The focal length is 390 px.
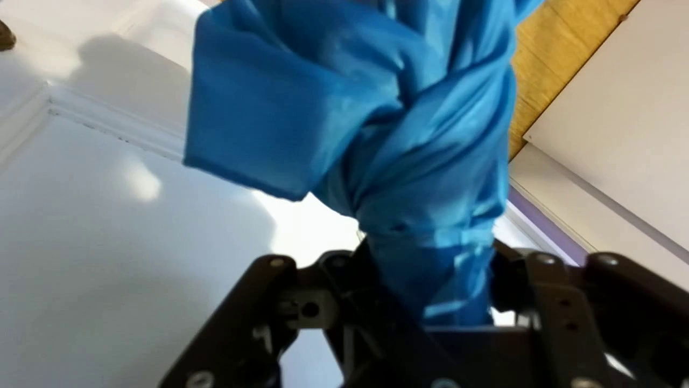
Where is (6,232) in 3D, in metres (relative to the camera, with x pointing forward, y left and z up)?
(0.175, 0.151, -0.016)

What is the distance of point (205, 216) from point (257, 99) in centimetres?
19.0

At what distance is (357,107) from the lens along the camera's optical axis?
96mm

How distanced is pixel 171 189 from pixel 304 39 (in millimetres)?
212

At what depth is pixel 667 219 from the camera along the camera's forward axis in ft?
3.487

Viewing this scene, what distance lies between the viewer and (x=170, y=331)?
183 millimetres

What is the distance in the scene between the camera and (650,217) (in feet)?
3.608

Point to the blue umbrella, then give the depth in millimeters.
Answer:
(420, 134), 99 millimeters

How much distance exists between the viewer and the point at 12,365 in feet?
0.445

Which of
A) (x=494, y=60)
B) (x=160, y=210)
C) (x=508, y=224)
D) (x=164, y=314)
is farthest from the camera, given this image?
(x=508, y=224)

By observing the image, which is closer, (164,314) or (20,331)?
(20,331)

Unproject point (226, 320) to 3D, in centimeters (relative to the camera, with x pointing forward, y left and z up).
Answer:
(9.8, 3.0, -3.1)

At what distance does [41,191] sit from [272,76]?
18.1cm

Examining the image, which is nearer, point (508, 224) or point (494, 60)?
point (494, 60)

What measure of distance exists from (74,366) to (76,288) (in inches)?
1.53

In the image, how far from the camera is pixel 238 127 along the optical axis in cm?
10.0

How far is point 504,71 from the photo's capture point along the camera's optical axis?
100 millimetres

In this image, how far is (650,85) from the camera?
1.245 metres
